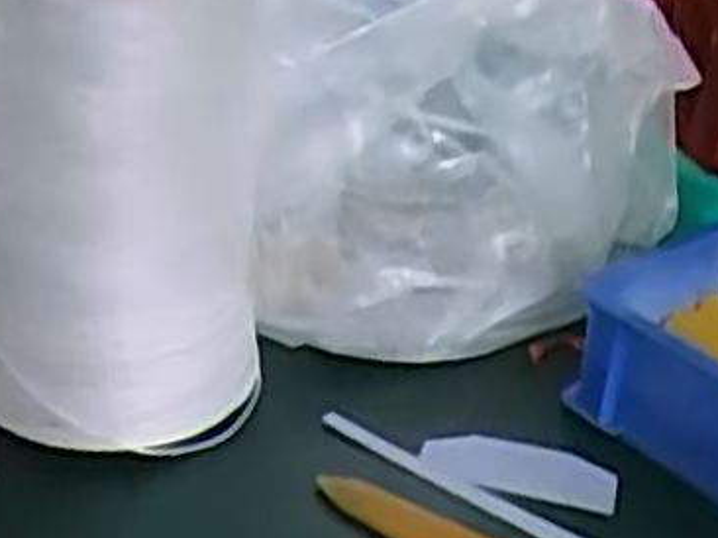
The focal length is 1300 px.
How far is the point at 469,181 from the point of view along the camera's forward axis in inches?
18.25

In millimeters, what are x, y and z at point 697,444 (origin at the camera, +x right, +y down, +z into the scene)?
(128, 66, 486)

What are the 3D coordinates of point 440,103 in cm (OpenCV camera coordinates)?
(2.9, -5.8, 46.3)

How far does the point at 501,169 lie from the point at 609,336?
7.3cm

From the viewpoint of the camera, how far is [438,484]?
0.46 m

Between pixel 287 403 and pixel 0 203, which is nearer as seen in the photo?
pixel 0 203

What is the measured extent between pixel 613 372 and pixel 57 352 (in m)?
0.20

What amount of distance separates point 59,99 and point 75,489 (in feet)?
0.47

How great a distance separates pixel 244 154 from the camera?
1.483 ft

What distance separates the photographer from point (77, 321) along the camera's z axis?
424mm

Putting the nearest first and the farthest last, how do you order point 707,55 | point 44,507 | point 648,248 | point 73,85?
1. point 73,85
2. point 44,507
3. point 648,248
4. point 707,55

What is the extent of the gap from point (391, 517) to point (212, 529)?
0.251ft

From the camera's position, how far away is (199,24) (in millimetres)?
415

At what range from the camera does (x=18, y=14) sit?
406mm

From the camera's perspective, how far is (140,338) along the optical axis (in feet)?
1.43

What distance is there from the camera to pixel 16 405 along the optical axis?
0.45m

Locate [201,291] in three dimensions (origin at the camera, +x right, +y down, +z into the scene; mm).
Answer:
(-54, 8, 448)

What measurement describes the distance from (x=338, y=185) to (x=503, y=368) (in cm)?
10.6

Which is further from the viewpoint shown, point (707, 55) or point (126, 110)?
point (707, 55)

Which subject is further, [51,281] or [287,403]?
[287,403]

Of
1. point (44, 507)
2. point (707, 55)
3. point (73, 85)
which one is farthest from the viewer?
point (707, 55)

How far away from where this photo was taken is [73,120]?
1.279 feet

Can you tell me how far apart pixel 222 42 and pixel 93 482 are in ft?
0.52
